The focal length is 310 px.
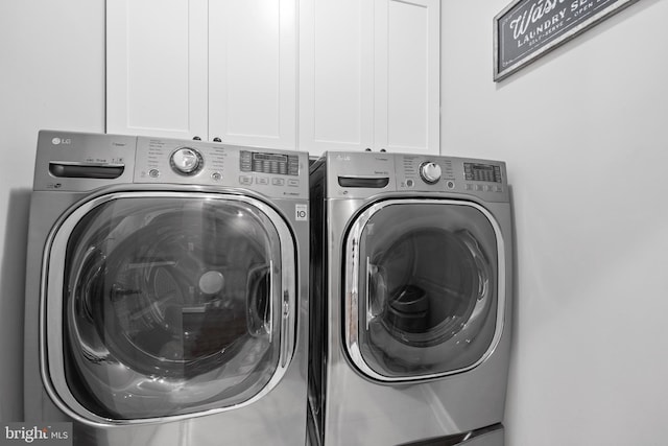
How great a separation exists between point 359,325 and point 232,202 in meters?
0.52

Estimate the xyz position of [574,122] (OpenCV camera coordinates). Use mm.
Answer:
(727, -303, 925)

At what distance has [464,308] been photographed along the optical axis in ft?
3.47

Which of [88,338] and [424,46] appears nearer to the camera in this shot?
[88,338]

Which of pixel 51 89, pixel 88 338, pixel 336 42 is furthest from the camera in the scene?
pixel 336 42

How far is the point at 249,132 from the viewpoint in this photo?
128 centimetres

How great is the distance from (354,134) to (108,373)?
1.21 metres

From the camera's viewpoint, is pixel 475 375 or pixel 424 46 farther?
pixel 424 46

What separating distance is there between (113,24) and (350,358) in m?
1.45

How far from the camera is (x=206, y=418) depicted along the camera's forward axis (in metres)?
0.85

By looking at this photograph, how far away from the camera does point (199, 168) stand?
0.85m

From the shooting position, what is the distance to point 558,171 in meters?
0.97

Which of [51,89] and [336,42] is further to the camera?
[336,42]

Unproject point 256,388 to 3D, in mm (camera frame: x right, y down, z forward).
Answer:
(-225, 477, 885)

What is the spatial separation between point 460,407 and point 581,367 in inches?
15.5

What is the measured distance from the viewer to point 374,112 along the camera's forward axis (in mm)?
1433

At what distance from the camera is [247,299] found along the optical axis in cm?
89

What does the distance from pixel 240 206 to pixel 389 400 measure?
2.54 feet

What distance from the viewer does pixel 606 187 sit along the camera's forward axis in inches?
33.0

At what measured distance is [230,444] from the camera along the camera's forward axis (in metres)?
0.87

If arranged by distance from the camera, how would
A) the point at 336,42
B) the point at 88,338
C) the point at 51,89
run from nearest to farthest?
the point at 88,338, the point at 51,89, the point at 336,42

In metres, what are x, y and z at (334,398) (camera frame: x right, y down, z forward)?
(0.00, 0.53, 0.93)

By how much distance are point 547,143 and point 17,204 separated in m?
1.65
